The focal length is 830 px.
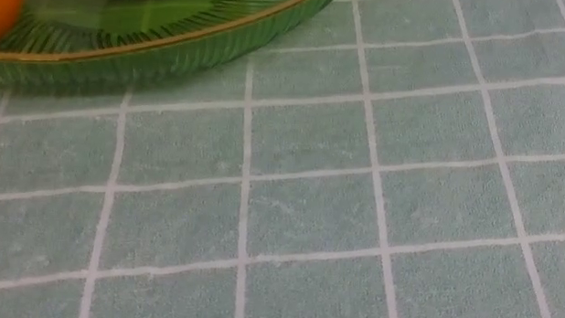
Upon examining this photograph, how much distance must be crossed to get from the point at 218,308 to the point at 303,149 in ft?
0.26

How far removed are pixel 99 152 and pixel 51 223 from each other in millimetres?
38

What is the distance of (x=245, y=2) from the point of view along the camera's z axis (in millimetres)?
403

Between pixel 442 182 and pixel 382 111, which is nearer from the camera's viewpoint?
pixel 442 182

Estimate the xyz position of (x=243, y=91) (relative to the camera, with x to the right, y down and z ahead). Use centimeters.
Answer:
(-1.6, -2.8, 35.1)

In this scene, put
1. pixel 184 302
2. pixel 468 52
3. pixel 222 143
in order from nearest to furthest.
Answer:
pixel 184 302
pixel 222 143
pixel 468 52

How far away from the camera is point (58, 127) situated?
0.34 meters

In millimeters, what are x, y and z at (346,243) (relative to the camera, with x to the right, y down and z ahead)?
(22, 29, 284)

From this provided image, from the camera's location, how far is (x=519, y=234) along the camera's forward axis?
278 mm

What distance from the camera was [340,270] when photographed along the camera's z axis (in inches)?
10.88

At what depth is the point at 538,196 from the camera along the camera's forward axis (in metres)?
0.29

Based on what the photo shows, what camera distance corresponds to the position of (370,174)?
30.8 cm

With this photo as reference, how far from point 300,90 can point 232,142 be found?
3.9cm

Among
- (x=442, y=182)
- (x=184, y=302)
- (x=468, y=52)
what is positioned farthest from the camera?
(x=468, y=52)

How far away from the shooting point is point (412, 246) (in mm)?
280

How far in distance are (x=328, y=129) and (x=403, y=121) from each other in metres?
0.03

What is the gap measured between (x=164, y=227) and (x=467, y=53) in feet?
0.50

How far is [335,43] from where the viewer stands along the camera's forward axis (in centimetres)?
37.2

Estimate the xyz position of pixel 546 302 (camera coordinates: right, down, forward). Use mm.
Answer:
(84, 46, 257)

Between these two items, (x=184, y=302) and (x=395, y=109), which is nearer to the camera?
(x=184, y=302)

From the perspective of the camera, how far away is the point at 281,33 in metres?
0.36

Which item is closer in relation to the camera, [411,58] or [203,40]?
[203,40]

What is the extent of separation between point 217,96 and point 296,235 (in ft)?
0.28
